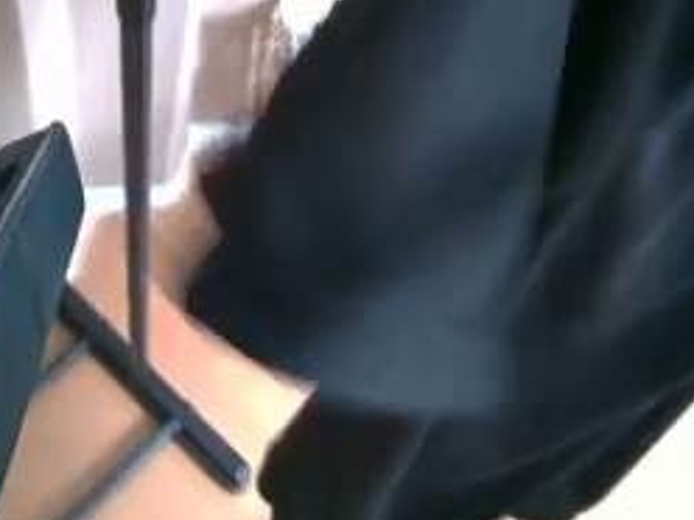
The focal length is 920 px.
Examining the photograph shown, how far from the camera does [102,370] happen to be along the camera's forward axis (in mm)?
1246

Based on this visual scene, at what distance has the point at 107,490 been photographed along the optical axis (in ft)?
3.85

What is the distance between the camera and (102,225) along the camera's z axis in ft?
4.42

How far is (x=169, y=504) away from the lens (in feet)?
3.88

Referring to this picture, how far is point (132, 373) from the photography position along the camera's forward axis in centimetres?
122.1
